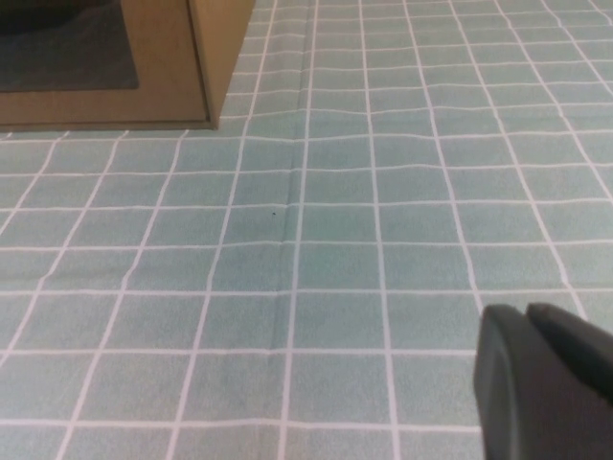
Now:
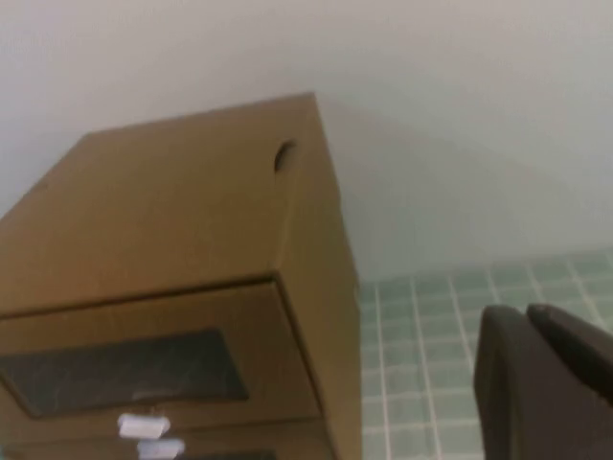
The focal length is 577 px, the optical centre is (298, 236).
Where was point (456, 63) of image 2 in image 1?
out of view
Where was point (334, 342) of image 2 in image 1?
out of view
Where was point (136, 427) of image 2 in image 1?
out of view
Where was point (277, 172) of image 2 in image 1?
out of view
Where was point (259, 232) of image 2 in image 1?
out of view
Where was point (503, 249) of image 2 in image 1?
out of view
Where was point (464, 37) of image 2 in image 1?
out of view
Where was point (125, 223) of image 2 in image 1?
out of view
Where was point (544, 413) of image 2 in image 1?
on the gripper
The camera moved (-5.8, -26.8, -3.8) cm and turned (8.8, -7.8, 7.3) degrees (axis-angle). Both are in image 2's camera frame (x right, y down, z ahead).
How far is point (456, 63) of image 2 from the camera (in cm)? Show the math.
In image 1: out of view, so can't triangulate
Depth by eye: about 61.0 cm
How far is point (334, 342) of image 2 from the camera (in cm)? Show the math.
In image 1: out of view, so can't triangulate
Depth by eye: about 51.6 cm
